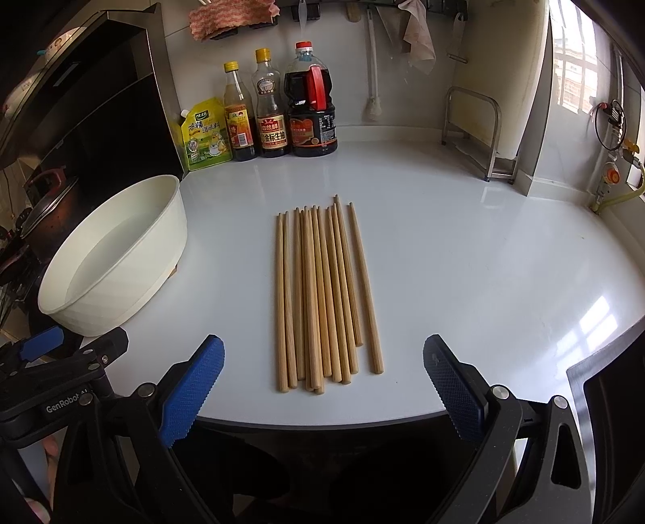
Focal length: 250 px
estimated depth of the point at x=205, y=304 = 243 mm
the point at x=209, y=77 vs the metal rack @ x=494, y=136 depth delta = 84 mm
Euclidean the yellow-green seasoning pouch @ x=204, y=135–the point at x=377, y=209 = 480 mm
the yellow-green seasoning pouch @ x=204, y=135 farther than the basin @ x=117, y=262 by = 315 mm
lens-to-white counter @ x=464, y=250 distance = 267 mm
